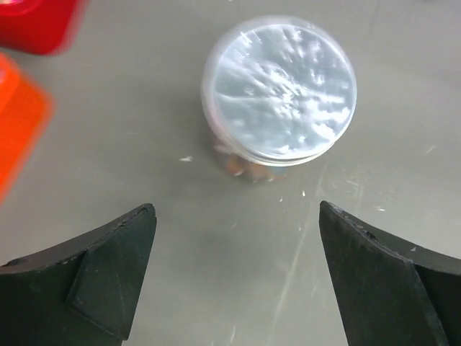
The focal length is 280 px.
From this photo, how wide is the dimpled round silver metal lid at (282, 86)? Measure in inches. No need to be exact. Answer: 3 in
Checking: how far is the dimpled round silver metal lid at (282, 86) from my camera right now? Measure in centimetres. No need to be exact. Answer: 16 cm
